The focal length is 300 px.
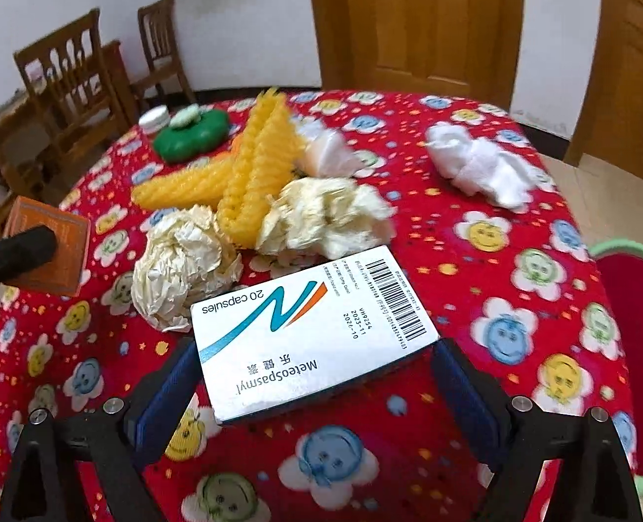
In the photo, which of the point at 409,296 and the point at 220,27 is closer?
the point at 409,296

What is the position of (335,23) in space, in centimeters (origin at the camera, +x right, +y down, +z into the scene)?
(7.2, -120.1, 120.4)

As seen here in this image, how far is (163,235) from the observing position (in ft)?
0.46

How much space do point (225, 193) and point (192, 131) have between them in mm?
207

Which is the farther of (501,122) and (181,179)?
(501,122)

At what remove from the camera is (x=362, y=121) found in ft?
0.96

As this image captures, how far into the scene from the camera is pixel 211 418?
12.7 cm

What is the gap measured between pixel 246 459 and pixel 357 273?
9.8 centimetres

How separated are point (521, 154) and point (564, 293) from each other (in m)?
0.16

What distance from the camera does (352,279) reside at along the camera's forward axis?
0.12 meters

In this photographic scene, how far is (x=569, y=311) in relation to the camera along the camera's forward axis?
0.444 feet

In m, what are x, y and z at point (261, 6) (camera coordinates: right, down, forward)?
(-0.319, -1.353, 1.179)

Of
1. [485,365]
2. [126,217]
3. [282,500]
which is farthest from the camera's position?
[126,217]

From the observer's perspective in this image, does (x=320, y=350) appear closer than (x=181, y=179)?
Yes

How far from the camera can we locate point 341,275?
122 mm

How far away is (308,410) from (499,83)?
59.13 inches

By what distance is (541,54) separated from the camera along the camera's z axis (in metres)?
0.81

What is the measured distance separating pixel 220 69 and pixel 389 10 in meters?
1.11

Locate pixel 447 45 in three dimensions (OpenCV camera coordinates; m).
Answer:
(0.637, -1.085, 1.162)

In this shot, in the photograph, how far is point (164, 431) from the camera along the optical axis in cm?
7.1

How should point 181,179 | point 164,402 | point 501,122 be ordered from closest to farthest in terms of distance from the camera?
point 164,402
point 181,179
point 501,122

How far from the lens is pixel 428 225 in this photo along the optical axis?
0.19m

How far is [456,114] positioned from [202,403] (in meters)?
0.36
